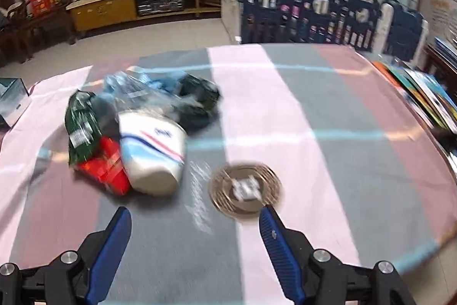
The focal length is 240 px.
Does a rightward nudge carry the paper cup away from the centre or toward the centre of the image?
toward the centre
A puck slides from the paper cup horizontally toward the left border of the image. Will it go over the image's central vertical line?
no
